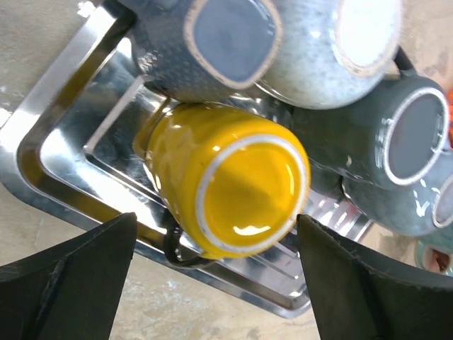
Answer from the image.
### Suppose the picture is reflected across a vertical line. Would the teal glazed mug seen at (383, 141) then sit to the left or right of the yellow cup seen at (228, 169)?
Left

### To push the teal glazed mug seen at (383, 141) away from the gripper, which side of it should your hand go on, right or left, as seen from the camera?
Left

